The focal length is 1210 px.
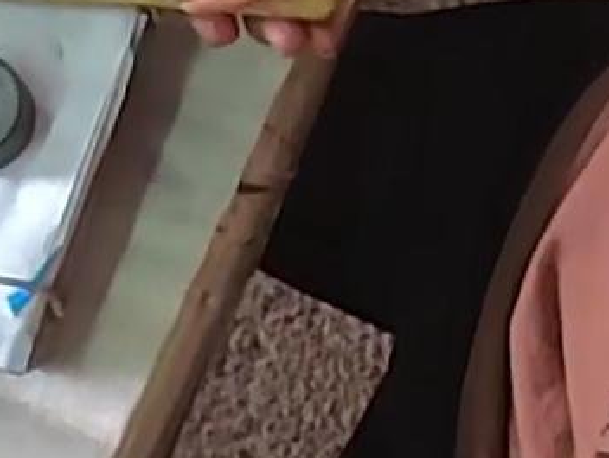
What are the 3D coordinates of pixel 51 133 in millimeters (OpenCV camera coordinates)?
(-88, -33, 428)

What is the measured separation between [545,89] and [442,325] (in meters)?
0.129

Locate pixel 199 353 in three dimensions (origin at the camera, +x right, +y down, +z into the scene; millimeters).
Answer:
(-39, 46, 463)

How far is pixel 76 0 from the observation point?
1.403ft

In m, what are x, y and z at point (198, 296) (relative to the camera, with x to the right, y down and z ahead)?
(-0.039, 0.025, 0.460)

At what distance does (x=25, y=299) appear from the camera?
419 mm

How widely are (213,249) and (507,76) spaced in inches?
7.39

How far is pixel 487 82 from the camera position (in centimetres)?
57.4

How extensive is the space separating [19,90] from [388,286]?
0.815ft

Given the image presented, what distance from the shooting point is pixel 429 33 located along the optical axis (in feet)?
1.857

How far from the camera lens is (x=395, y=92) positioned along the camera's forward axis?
22.77 inches

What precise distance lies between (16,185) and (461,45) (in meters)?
0.235

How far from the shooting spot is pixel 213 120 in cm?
46.6

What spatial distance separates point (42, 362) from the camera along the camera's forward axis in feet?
1.493

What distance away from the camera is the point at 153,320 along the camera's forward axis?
45.4cm

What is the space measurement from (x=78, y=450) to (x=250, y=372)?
0.594 m

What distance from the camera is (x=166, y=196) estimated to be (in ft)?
1.524

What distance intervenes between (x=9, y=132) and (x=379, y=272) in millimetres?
241
